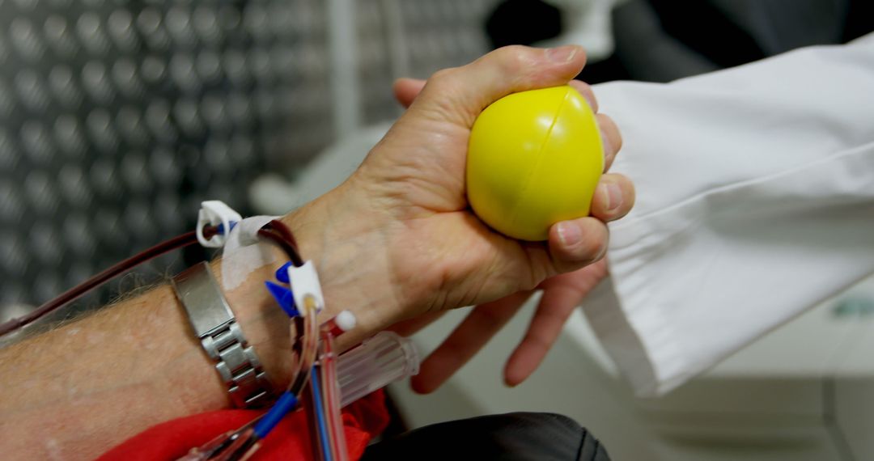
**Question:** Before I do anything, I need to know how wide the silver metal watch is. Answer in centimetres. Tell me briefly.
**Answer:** The width of the silver metal watch is 1.6 centimeters.

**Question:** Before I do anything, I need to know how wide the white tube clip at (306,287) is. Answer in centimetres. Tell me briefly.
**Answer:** The width of the white tube clip at (306,287) is 1.2 centimeters.

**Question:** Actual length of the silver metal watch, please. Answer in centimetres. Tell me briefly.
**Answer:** Along its longest axis, the silver metal watch measures 6.7 centimeters.

